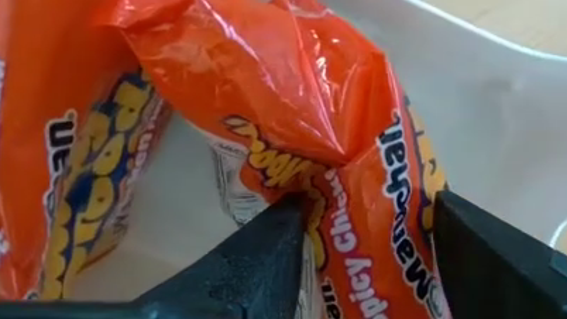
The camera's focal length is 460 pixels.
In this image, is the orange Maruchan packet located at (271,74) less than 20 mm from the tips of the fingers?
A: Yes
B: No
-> B
